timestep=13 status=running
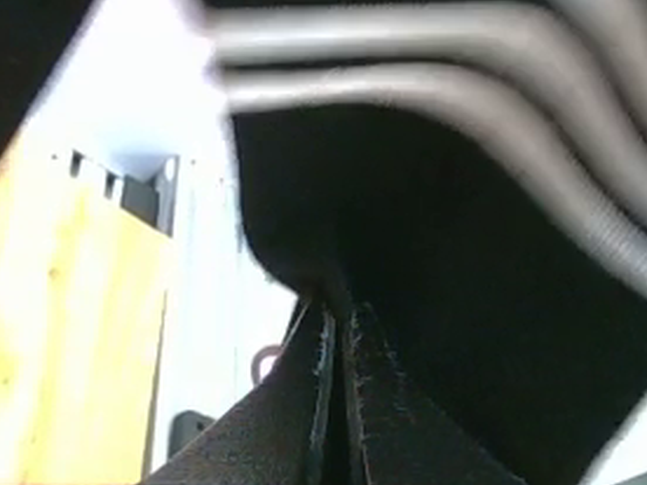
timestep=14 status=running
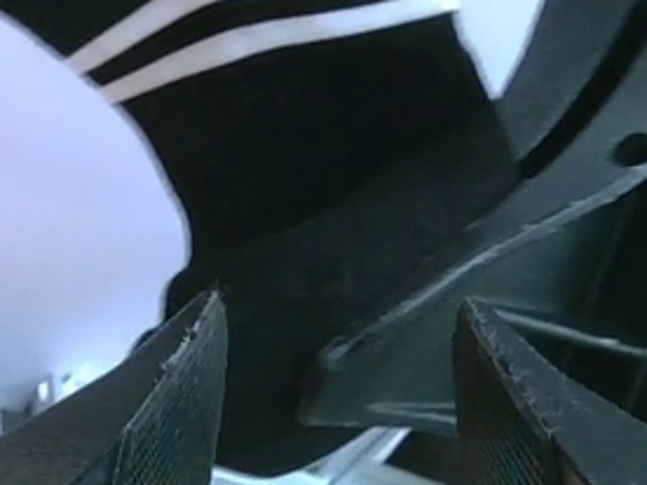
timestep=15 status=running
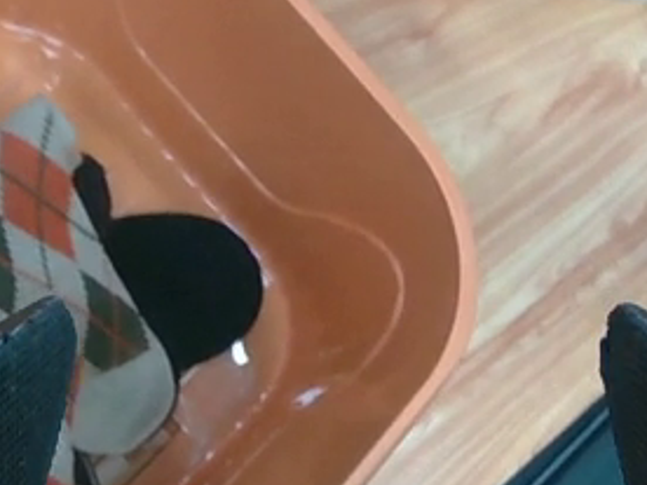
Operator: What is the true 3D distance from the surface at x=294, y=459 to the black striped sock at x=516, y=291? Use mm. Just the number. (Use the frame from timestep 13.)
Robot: 57
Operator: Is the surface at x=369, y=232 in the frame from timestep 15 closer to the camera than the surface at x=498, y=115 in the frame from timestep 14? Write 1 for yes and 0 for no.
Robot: 0
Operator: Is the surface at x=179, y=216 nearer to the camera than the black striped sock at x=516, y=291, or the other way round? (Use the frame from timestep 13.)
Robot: black striped sock at x=516, y=291
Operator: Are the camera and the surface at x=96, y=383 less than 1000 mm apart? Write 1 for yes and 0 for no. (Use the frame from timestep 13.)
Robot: 1
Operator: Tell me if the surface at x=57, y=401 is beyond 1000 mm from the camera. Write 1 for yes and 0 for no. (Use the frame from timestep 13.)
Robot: 0
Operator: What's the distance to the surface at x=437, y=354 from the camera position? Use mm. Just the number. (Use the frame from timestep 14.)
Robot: 166
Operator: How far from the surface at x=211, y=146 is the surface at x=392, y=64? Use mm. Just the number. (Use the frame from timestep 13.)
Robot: 618
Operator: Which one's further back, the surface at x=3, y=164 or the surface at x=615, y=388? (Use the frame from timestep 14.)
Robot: surface at x=3, y=164
